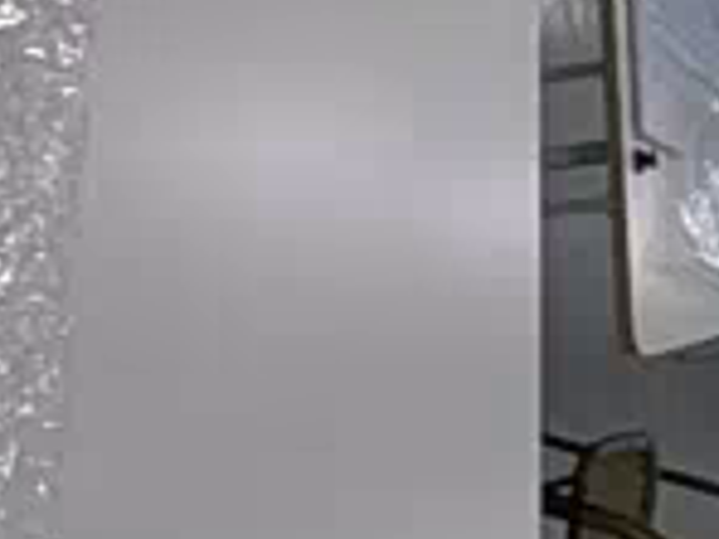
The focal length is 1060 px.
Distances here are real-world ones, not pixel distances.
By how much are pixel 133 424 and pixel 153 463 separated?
0.01 meters

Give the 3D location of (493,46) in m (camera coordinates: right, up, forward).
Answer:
(0.062, 0.107, 0.527)

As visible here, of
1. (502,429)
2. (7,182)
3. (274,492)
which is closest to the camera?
(7,182)

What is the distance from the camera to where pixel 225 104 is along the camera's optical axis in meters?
0.35

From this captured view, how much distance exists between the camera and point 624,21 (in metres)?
1.06

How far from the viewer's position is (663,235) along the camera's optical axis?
3.714 ft

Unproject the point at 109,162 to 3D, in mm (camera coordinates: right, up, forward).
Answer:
(-73, 31, 300)

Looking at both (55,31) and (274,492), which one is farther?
(274,492)

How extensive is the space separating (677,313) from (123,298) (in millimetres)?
976

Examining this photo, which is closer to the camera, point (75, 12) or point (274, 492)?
point (75, 12)

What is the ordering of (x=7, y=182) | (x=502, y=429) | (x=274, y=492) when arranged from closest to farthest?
(x=7, y=182)
(x=274, y=492)
(x=502, y=429)

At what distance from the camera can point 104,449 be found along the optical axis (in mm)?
291

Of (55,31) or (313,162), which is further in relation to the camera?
(313,162)

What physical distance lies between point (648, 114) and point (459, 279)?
658mm

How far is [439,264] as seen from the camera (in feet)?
1.54

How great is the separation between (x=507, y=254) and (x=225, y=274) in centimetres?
21.6

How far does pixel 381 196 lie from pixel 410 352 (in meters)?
0.07

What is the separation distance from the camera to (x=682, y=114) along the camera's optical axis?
3.852 feet

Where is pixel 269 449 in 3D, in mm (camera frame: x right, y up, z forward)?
(-32, -62, 359)

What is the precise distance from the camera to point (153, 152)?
318 millimetres

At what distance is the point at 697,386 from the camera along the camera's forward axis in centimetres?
447.9

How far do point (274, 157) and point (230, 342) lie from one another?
0.230 feet

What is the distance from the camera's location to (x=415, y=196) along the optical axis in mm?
456
